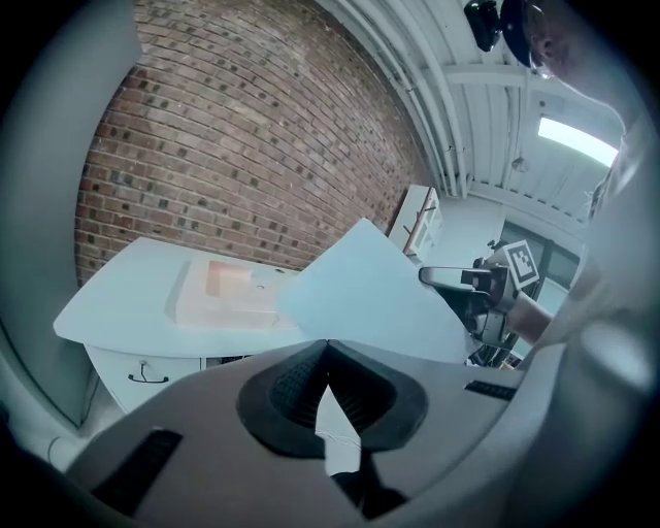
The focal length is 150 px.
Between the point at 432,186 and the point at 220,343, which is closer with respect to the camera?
the point at 220,343

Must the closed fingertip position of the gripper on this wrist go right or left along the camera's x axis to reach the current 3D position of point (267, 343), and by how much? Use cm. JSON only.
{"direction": "left", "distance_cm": 16.3}

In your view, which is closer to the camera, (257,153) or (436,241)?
(257,153)

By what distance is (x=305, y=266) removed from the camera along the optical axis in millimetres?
1115

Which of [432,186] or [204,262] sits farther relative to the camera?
[432,186]

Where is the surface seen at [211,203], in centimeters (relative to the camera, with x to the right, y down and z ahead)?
(-54.1, -28.5, 61.0)

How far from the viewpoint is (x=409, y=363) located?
6.9cm

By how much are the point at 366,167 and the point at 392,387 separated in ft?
4.406

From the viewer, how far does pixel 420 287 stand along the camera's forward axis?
0.707ft

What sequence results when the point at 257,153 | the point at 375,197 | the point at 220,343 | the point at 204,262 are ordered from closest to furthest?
the point at 220,343 → the point at 204,262 → the point at 257,153 → the point at 375,197

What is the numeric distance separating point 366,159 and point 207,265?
1240 mm

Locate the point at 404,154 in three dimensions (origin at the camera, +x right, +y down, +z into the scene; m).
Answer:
(0.802, -1.136, 1.316)

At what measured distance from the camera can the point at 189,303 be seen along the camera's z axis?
0.910ft

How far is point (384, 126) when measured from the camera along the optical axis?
3.338ft

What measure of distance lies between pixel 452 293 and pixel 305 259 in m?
0.958

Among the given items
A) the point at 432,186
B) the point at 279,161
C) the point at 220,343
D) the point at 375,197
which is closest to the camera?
the point at 220,343

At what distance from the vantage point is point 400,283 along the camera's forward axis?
221mm

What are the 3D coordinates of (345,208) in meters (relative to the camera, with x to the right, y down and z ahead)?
(0.143, -0.417, 1.132)

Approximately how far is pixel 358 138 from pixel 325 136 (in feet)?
0.976

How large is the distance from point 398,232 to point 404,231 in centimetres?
6.8

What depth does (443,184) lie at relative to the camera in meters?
1.977

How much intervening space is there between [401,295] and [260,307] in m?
0.350

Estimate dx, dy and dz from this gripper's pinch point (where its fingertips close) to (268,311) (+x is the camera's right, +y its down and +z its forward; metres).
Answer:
(-0.168, 0.078, 0.294)

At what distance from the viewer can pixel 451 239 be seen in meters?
2.100

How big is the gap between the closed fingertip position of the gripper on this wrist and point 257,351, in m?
0.328

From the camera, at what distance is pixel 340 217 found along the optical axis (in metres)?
1.136

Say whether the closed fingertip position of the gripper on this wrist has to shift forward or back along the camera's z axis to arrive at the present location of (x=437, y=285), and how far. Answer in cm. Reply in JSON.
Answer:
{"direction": "forward", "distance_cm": 8.6}
